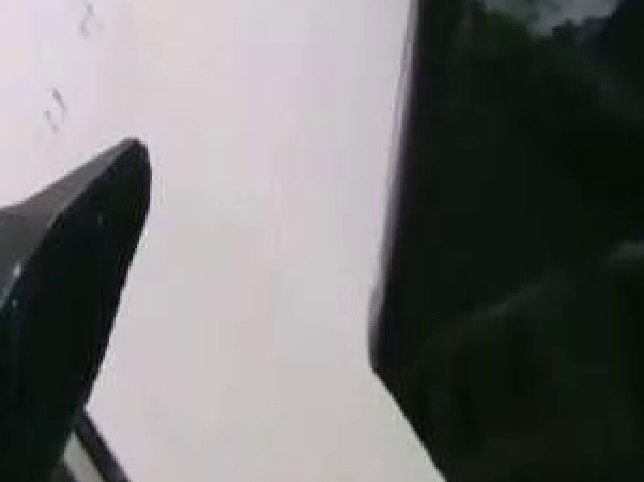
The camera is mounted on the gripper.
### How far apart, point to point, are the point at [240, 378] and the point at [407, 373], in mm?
231 millimetres

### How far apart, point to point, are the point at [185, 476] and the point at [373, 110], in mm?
434 millimetres

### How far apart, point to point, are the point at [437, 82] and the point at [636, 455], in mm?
152 millimetres

